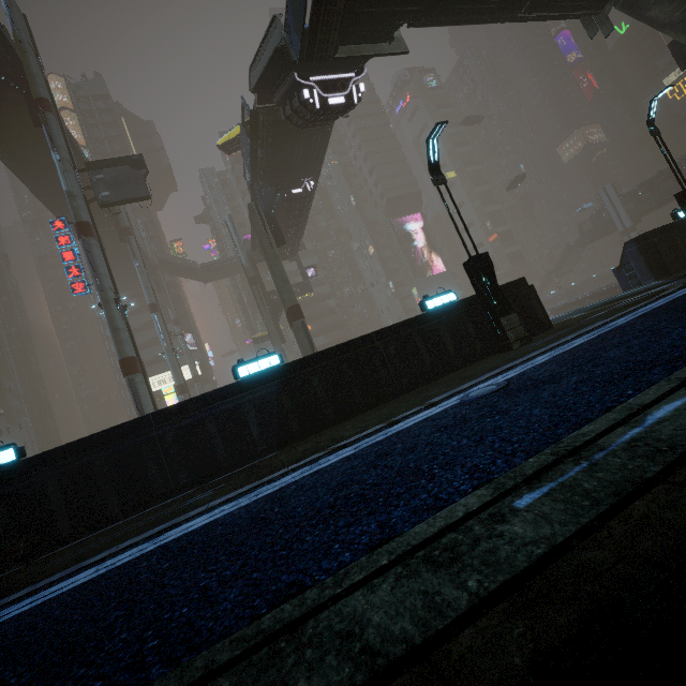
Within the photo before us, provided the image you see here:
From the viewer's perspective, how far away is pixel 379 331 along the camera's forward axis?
32.6 feet

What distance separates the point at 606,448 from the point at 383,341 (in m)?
7.76

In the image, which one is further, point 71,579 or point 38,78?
point 38,78

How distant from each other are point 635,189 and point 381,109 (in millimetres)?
51340

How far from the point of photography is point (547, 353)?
686 centimetres

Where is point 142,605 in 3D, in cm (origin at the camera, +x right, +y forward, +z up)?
(-145, 248, -190)

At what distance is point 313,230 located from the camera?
68188mm

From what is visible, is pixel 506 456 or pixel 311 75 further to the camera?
pixel 311 75

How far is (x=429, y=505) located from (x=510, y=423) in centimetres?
144

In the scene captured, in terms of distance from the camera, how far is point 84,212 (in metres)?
21.2

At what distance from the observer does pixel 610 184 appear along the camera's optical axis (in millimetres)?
56844

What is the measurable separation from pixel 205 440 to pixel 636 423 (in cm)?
799

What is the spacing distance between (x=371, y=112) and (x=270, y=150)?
6533 cm

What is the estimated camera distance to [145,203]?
62094 millimetres

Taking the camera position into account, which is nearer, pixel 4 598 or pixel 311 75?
pixel 4 598

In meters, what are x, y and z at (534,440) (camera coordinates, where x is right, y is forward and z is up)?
(1.44, 2.58, -0.73)

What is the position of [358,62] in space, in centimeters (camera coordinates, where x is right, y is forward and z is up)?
(77, 1697, 1387)

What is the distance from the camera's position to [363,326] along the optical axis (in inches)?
2763

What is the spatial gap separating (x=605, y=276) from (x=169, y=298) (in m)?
83.1

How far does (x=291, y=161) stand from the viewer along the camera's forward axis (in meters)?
24.7

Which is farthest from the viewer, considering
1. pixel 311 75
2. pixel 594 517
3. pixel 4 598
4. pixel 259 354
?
pixel 259 354

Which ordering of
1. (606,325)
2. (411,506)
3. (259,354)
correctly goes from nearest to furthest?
(411,506) < (606,325) < (259,354)

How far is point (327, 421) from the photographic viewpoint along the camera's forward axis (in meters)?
8.86
